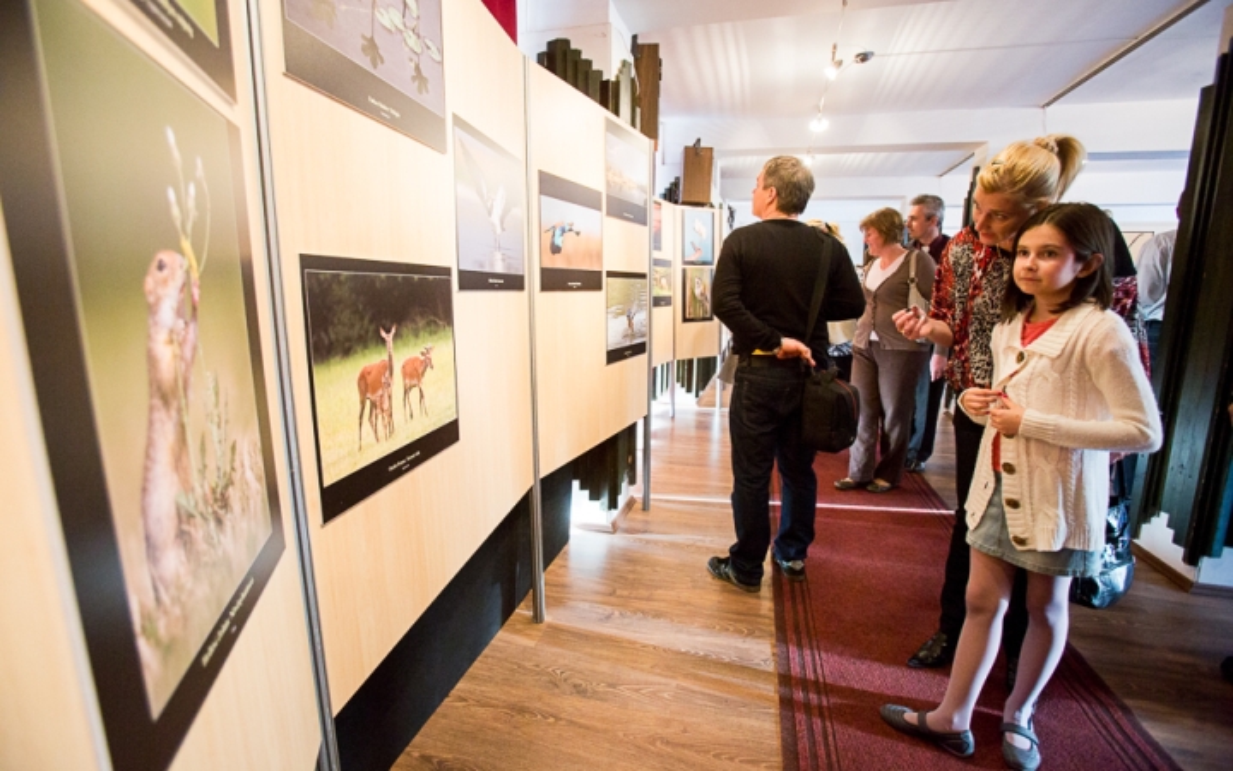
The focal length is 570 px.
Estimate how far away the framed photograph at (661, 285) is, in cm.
422.7
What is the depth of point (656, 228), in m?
4.22
